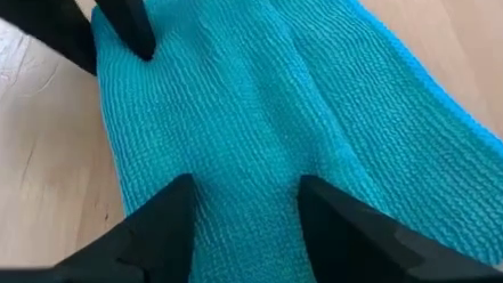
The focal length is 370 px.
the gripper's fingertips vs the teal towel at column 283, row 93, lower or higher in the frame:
lower
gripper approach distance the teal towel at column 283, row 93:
0.8 inches
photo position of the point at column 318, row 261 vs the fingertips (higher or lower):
lower
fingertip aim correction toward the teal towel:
right: 0.4 inches / up: 1.0 inches
